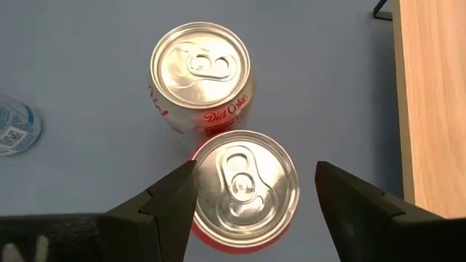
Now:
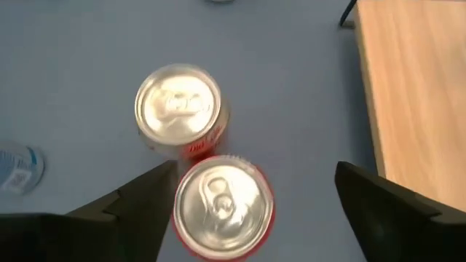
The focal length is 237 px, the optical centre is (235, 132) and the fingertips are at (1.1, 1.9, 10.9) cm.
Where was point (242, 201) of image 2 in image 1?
[265, 183]
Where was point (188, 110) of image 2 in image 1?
[212, 73]
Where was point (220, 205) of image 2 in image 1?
[240, 185]
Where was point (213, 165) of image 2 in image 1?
[235, 139]
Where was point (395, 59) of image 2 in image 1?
[433, 55]
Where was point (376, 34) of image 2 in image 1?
[415, 27]
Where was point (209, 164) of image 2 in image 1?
[230, 136]
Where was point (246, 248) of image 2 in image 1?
[265, 238]
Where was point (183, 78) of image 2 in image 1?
[210, 37]
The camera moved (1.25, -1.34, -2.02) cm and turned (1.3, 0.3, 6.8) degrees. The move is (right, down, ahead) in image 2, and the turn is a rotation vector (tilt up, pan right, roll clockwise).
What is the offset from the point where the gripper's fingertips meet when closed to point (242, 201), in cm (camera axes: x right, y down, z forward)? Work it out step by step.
Match in image 1: (265, 183)
Lens distortion: small
Without the rotation = (265, 183) rotated by (-1.3, -0.3, -6.8) degrees = (270, 185)
Shift in x = 270 − 242 = 28 px
Pixels from centre = 270 − 235 = 35 px
Depth = (focal length × move right − pixels from centre × move ahead) ÷ shift = (237 × 1.25 − 35 × (-2.02)) ÷ 28 = (296.25 − (-70.7)) ÷ 28 = 366.95 ÷ 28 = 13.1 cm
Right of the camera = (x − centre x) × depth ÷ focal length = (242 − 235) × 13.1 ÷ 237 = 0.4 cm
Down from the camera = (y − centre y) × depth ÷ focal length = (201 − 132) × 13.1 ÷ 237 = 3.8 cm
From the fingertips = (right, down, depth) − fingertips = (0.4, 3.8, 13.1) − (1.1, 1.9, 10.9) = (-0.7, 1.9, 2.2) cm
Is that point where the fingertips would close? no
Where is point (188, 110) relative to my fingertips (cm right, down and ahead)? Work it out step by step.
Match in image 1: (212, 73)
Lens distortion: small
Without the rotation = (212, 73) rotated by (-1.3, -0.3, -6.8) degrees = (204, 82)
Shift in y = 82 − 110 = -28 px
Pixels from centre = 82 − 132 = -50 px
Depth = (focal length × move down − pixels from centre × move ahead) ÷ shift = (237 × (-1.34) − (-50) × (-2.02)) ÷ (-28) = (-317.58 − 101) ÷ (-28) = -418.58 ÷ (-28) = 14.9 cm
Right of the camera = (x − centre x) × depth ÷ focal length = (188 − 235) × 14.9 ÷ 237 = -3.0 cm
Down from the camera = (y − centre y) × depth ÷ focal length = (110 − 132) × 14.9 ÷ 237 = -1.4 cm
From the fingertips = (right, down, depth) − fingertips = (-3.0, -1.4, 14.9) − (1.1, 1.9, 10.9) = (-4.1, -3.3, 4.0) cm
Is that point where the fingertips would close? no
